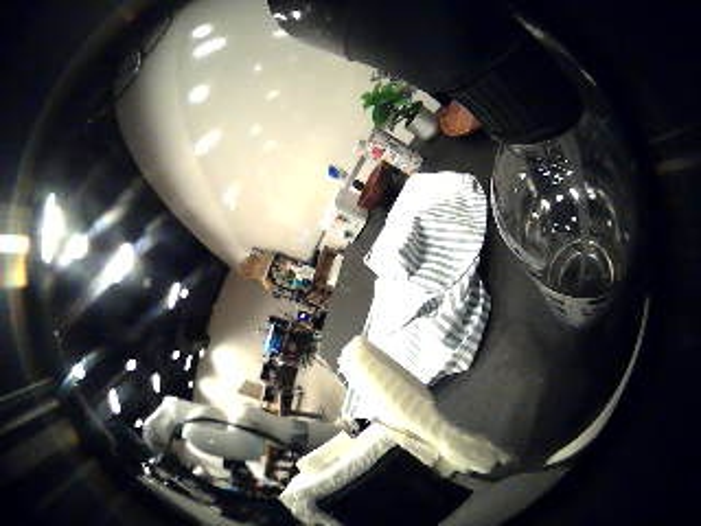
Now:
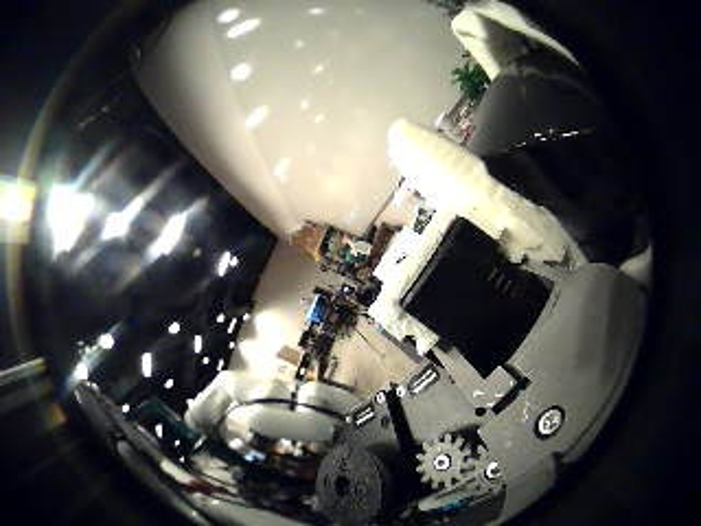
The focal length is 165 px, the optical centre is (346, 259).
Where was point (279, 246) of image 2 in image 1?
[228, 275]
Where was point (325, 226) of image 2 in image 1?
[272, 253]
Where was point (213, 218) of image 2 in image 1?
[162, 245]
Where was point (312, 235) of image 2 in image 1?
[260, 262]
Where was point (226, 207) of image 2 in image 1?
[175, 235]
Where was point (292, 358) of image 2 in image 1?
[254, 393]
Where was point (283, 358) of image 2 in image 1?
[245, 393]
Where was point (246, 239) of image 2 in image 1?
[195, 269]
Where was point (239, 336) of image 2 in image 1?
[198, 374]
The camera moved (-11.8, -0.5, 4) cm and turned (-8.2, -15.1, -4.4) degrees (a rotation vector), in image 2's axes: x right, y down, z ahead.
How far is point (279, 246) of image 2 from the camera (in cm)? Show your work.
Match in image 1: (228, 275)
Lens distortion: too large to triangulate
Depth by eye ≈ 676.4 cm
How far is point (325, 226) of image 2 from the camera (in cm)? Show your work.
Match in image 1: (272, 253)
Lens distortion: small
Corrected for the turn = (272, 253) rotated by (8.2, 15.1, 4.4) degrees = (320, 227)
Shift in x = 320 - 325 = -5 px, too small to triangulate
Depth by eye ≈ 253.6 cm
